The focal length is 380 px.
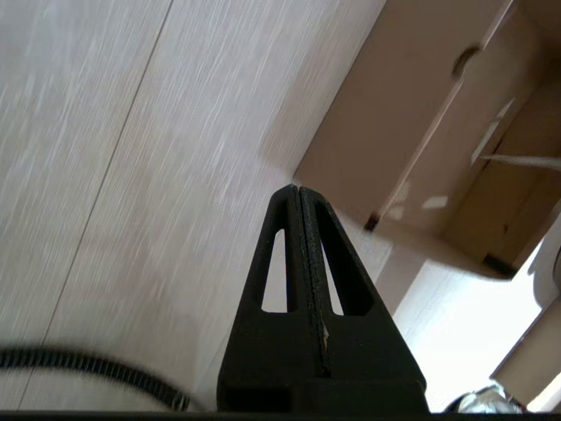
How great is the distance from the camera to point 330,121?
15.24 inches

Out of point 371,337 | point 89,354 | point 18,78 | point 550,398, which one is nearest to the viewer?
point 371,337

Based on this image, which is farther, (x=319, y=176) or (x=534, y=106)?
(x=534, y=106)

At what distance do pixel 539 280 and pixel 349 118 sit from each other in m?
0.804

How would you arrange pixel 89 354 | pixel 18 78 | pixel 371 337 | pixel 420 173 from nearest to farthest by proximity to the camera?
pixel 371 337
pixel 18 78
pixel 89 354
pixel 420 173

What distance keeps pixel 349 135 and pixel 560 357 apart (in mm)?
952

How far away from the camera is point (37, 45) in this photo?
250 millimetres

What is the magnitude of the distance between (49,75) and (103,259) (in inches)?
6.45

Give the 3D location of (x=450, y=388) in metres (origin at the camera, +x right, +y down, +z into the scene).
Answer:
(0.415, 0.438, 0.944)

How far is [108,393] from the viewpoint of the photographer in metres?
0.416

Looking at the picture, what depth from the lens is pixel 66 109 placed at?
277 millimetres

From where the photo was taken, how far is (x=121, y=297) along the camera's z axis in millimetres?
372

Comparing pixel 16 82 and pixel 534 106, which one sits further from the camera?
pixel 534 106

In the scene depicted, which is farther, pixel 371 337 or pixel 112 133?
pixel 112 133

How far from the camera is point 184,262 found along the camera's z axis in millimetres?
392

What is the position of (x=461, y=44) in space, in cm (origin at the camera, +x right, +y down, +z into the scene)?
(13.5, -12.5, 29.3)

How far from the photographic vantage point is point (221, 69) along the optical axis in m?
0.322

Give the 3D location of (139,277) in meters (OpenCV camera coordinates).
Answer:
(-0.141, 0.067, 0.372)

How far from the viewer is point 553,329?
97.4cm

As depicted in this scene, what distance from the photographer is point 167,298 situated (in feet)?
1.317

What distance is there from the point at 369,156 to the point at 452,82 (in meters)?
0.084

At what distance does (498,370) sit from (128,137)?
3.707 ft

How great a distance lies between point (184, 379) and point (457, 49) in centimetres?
45.4
